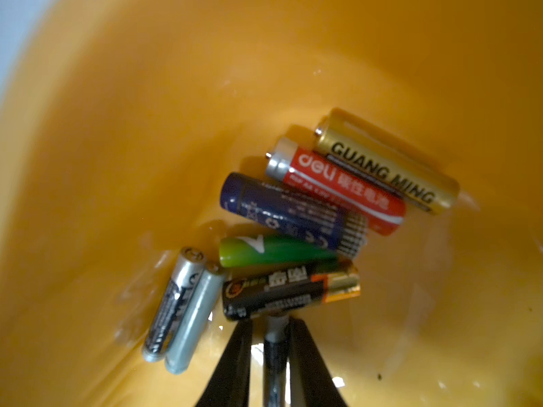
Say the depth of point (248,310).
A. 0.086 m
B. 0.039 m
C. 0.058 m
A.
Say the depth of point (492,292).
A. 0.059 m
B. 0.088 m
B.
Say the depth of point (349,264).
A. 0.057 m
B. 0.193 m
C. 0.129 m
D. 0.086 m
D.
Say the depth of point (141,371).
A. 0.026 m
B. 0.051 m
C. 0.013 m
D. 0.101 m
D.
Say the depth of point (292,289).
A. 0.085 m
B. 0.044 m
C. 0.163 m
A.
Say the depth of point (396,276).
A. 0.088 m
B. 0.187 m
A.
